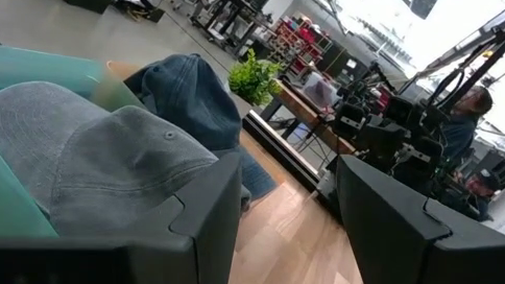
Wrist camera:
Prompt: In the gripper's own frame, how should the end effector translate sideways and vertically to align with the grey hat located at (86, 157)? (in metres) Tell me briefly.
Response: Go 0.145 m left and 0.062 m down.

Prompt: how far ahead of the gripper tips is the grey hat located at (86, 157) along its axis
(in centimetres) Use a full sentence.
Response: Only counting the approach direction, the grey hat located at (86, 157) is forward of the fingertip plane by 12.9 cm.

